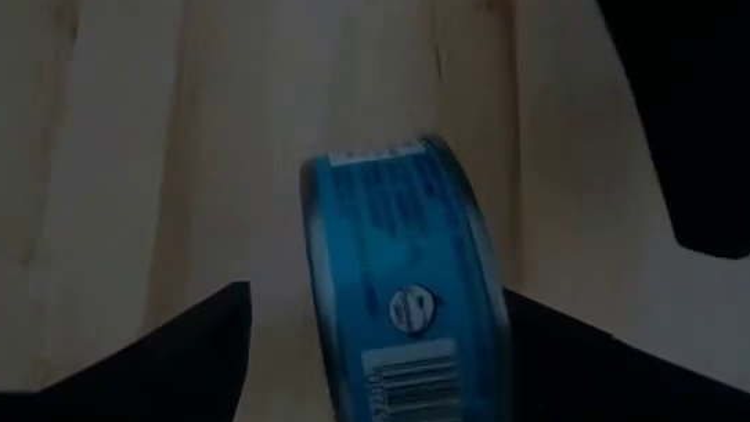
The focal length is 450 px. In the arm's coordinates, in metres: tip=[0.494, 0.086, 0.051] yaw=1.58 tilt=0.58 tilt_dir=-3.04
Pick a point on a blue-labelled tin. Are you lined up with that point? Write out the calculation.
Blue-labelled tin: at (400, 305)
Where the gripper would land: (362, 300)
Error right in the image ≈ 0.005 m
Error up in the image ≈ -0.002 m
Image right, in the arm's axes = (cos(yaw), sin(yaw)) = (cos(1.58), sin(1.58)) = (-0.009, 1.000)
Image up, in the arm's axes = (-sin(yaw), cos(yaw)) = (-1.000, -0.009)
Move = error right × image right + error up × image up = 0.005 × (-0.009, 1.000) + (-0.002) × (-1.000, -0.009) = (0.002, 0.005) m
New position = tip + move = (0.494, 0.086) + (0.002, 0.005) = (0.496, 0.091) m
Length of the move = √(0.002² + 0.005²) = 0.005 m
Lined up (within 0.02 m)? 0.005 < 0.02, so yes
